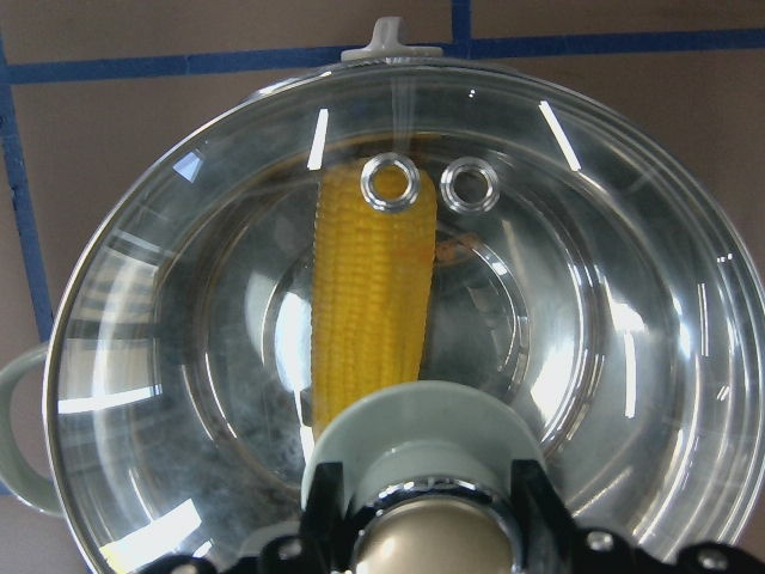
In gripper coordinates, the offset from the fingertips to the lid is 0.081 m right, 0.050 m up and 0.093 m forward.
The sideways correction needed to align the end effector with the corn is 0.017 m left.
